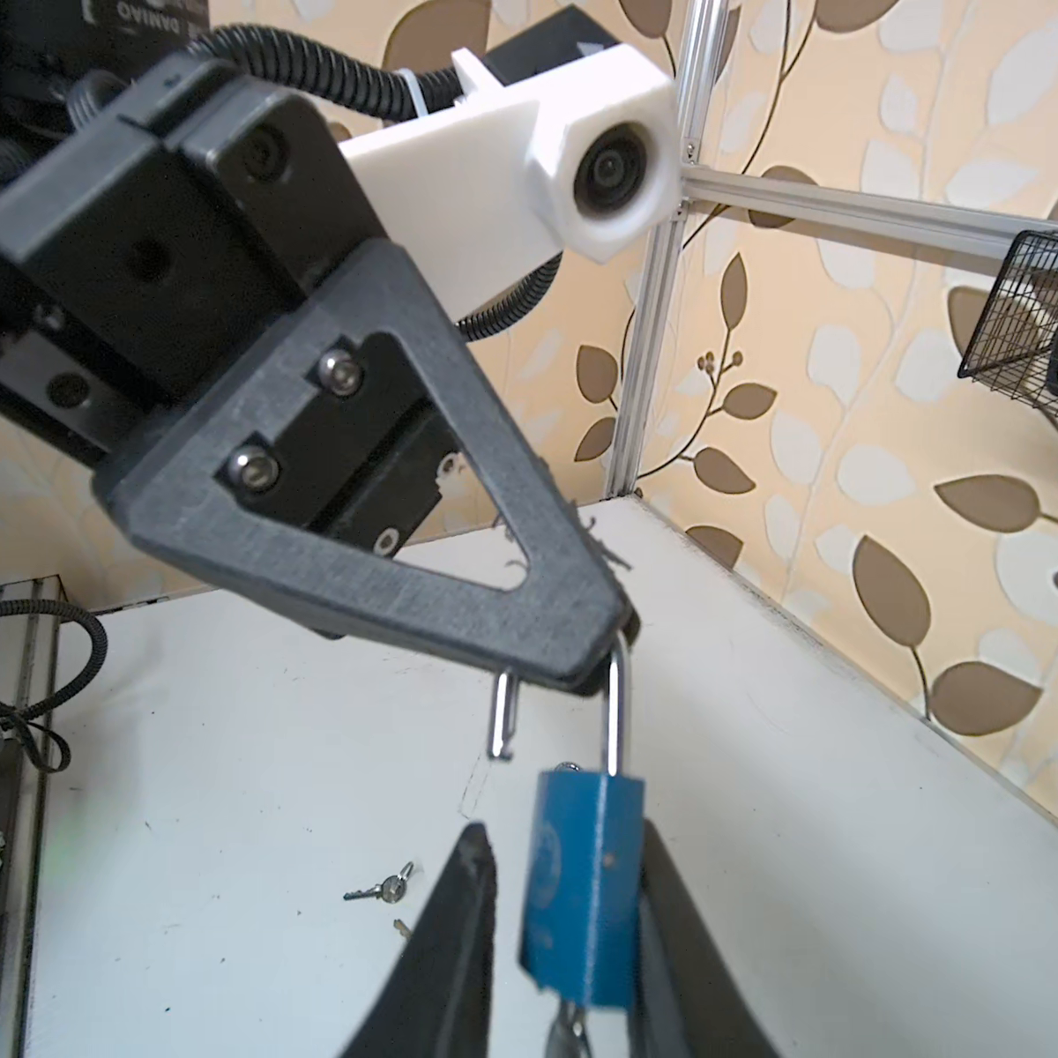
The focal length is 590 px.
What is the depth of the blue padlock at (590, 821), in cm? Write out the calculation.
Actual span ≈ 1.5 cm
Endpoints: (535, 817), (641, 825)
Span in the image = sqrt((641 - 535)^2 + (825 - 817)^2) = 106 px
Depth = focal length * actual span / span in the image = 590 * 1.5 / 106 = 8.3 cm
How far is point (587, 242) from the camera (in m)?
0.144
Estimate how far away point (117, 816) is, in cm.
41.9
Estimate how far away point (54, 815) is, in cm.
41.5
